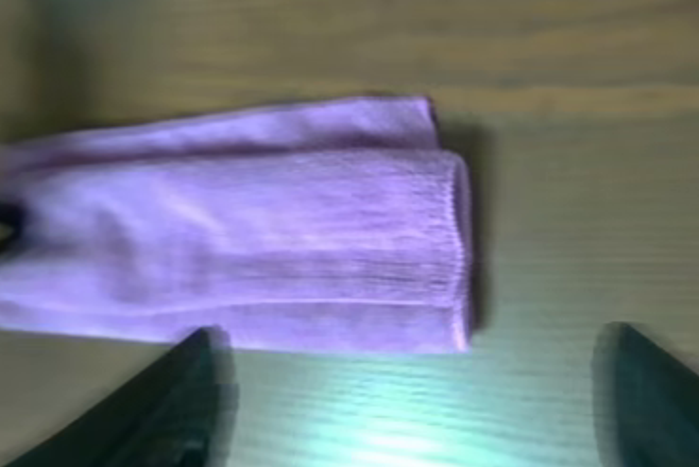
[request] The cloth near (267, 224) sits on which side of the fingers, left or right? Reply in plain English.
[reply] With the gripper as reference, the cloth near (267, 224) sits to the left.
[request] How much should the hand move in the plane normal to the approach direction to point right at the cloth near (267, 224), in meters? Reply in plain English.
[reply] To center the cloth near (267, 224) on the tool axis, the gripper moves 0.075m left and 0.101m down.
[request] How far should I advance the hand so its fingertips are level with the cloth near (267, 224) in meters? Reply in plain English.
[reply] The approach-axis offset between the TCP and the cloth near (267, 224) is 0.206m.
